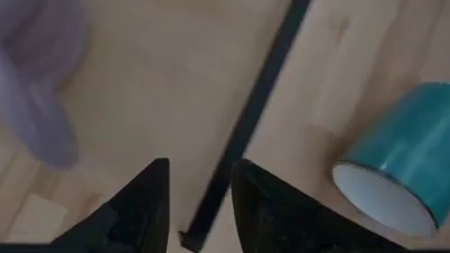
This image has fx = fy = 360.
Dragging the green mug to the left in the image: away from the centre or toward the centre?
Toward the centre.
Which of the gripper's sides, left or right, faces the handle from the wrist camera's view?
Left.
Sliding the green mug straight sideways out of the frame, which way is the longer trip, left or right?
Left.
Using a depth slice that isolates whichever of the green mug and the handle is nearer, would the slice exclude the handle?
No.
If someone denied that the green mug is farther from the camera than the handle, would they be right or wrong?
Wrong.
